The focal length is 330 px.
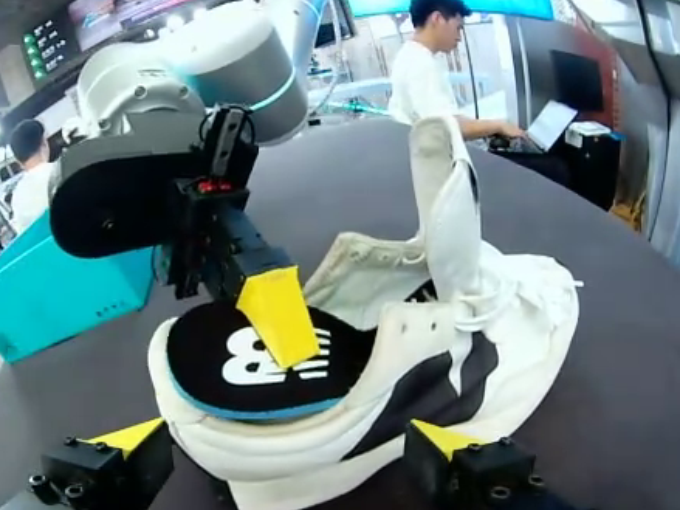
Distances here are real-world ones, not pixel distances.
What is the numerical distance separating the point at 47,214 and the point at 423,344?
810mm

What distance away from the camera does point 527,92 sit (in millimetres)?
1393

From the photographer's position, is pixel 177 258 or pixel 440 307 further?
pixel 177 258

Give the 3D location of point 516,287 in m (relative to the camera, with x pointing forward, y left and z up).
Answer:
(0.164, -0.099, -0.015)

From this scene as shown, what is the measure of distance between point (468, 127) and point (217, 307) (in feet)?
4.14

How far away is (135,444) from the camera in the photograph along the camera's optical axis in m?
0.06

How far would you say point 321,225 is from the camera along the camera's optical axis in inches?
17.19

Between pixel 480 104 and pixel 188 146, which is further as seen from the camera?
pixel 480 104

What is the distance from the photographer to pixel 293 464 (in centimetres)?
11.5

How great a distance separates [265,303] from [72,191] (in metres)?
0.11

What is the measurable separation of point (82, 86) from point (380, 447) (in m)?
0.37

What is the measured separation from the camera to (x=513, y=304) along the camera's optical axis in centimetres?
16.3

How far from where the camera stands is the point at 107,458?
5.3 centimetres

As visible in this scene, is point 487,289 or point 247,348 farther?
point 487,289

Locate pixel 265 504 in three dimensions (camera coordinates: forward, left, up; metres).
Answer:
(0.144, 0.038, -0.141)

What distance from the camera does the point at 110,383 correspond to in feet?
0.82

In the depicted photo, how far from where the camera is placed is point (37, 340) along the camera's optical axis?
304mm
